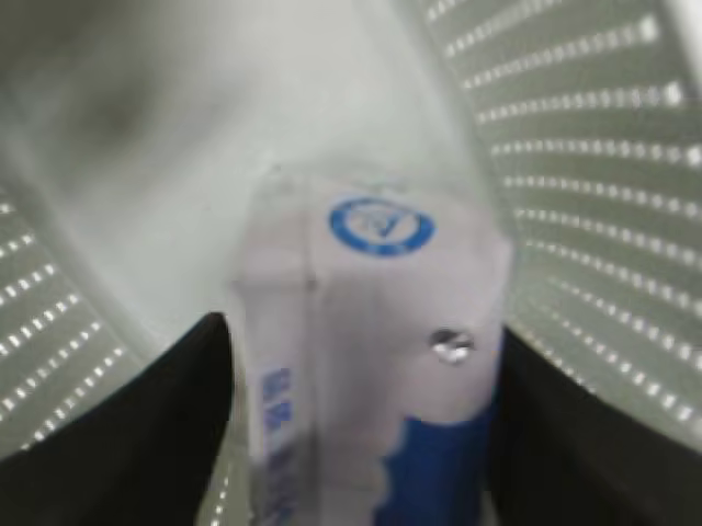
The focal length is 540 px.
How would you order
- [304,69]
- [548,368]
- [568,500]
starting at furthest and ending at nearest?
1. [304,69]
2. [548,368]
3. [568,500]

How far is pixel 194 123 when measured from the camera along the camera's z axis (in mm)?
191

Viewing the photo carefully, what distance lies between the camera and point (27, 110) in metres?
0.191

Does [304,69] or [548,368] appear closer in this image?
[548,368]

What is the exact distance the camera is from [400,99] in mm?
187

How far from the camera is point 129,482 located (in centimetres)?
6.8

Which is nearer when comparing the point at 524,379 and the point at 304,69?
the point at 524,379

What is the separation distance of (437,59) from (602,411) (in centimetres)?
13.4

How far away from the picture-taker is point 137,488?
0.232ft

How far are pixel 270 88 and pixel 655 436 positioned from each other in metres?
0.157

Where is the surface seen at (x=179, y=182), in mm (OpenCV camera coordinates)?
(-63, -22, 195)

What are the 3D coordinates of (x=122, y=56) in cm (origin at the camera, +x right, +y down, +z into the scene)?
(-8.0, -6.5, 18.8)

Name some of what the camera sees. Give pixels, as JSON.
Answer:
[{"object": "milk", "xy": [373, 362]}]

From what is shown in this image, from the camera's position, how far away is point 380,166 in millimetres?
191

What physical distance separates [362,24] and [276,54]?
0.101ft

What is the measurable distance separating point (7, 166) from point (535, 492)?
0.195 m

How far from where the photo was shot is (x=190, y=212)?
19.7 cm

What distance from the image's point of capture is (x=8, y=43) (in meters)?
0.188
